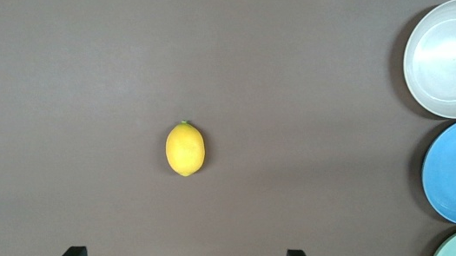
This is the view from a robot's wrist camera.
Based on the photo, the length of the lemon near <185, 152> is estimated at 9 centimetres.
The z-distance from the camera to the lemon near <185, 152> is 55 centimetres.
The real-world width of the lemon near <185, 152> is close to 6 centimetres.
